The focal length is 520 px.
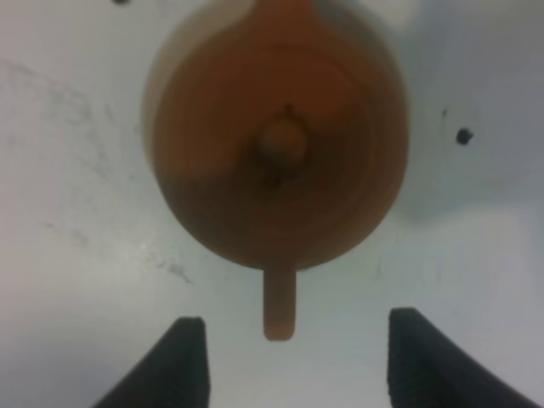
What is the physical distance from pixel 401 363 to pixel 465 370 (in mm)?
20

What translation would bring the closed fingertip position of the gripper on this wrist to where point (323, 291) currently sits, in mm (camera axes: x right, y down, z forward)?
(20, 9, 111)

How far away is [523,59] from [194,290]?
0.555ft

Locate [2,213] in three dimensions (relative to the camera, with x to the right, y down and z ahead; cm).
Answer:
(-11.4, 0.4, 22.1)

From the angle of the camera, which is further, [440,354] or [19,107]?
[19,107]

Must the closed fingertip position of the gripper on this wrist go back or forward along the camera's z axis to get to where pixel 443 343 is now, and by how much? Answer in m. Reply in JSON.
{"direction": "back", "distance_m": 0.023}

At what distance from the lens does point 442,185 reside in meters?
0.222

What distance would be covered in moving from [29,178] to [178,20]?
0.090 metres

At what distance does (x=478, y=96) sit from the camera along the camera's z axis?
21.6 cm

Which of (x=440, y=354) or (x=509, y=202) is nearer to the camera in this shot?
(x=440, y=354)

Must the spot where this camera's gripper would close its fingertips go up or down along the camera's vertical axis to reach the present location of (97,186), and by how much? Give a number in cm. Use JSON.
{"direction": "up", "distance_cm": 3.8}

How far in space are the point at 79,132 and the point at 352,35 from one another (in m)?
0.118

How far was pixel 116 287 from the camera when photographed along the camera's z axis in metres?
0.229

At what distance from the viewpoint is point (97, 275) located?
228 mm

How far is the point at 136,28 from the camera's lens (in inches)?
8.24

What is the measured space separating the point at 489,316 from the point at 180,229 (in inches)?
5.63

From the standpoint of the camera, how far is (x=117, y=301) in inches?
9.07

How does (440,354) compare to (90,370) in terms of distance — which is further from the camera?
(90,370)

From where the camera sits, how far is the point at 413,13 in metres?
0.210

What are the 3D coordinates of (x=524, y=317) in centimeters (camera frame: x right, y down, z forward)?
(11.3, 5.1, 23.5)

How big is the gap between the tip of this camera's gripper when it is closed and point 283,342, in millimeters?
120

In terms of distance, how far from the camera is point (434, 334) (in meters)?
0.101

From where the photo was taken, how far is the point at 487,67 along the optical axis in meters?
0.214

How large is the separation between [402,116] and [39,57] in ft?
0.484

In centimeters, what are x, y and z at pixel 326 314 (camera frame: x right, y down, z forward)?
(2.4, 4.9, 23.3)
